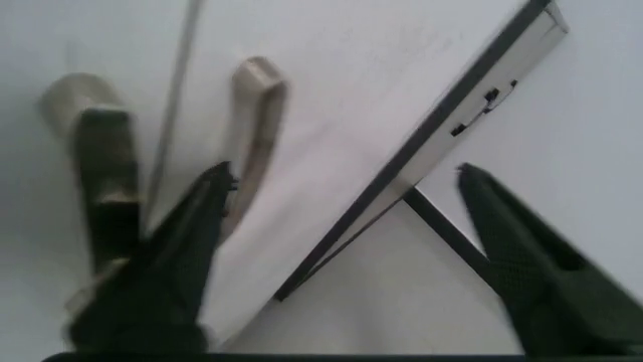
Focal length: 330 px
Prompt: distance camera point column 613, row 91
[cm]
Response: 79.8 cm

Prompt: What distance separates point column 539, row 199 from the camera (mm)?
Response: 973 mm

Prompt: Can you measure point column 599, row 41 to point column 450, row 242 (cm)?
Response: 71.6 cm

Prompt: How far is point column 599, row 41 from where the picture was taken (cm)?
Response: 78.1 cm

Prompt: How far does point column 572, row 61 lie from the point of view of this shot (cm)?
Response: 82.0 cm

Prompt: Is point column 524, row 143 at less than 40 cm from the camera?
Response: nope

